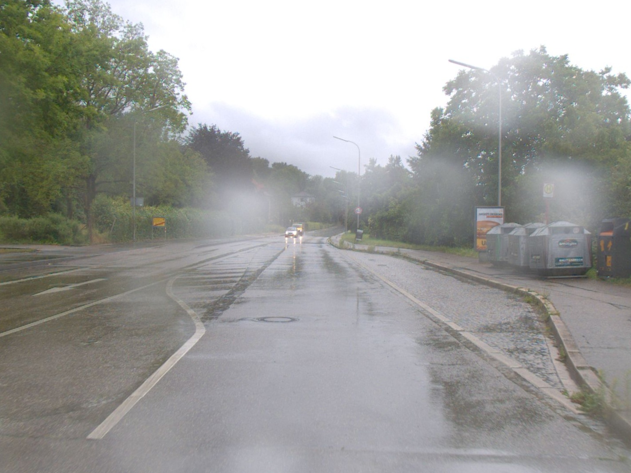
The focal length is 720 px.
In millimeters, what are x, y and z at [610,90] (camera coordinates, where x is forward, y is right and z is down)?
(44606, 18420, -8656)

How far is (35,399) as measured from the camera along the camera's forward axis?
6238mm

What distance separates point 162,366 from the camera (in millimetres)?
7923

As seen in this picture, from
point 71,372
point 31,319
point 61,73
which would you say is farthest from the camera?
point 61,73

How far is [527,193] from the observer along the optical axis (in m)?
42.1

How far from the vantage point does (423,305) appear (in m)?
14.7

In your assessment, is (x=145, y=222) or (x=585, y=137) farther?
(x=145, y=222)

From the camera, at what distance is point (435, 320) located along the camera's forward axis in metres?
12.3

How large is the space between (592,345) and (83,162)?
57.5 meters

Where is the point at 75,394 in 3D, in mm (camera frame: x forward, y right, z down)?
(6445, -2143, 1348)

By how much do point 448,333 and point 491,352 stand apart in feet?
5.20

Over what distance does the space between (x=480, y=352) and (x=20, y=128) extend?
80.9 ft

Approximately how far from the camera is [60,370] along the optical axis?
7.55 meters

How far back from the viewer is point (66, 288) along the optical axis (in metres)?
16.6

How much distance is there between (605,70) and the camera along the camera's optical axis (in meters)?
43.4

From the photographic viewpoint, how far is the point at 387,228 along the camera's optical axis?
67.4m

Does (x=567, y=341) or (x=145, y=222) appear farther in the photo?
(x=145, y=222)

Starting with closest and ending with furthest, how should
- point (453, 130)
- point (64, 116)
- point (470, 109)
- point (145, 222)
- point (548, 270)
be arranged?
point (548, 270) → point (64, 116) → point (453, 130) → point (470, 109) → point (145, 222)

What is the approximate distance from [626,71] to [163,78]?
42231 millimetres

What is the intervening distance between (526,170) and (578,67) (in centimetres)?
912

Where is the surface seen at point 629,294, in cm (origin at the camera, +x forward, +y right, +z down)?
(1592, 699, 123)

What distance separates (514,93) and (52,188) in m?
38.3

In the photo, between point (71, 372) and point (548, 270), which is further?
point (548, 270)
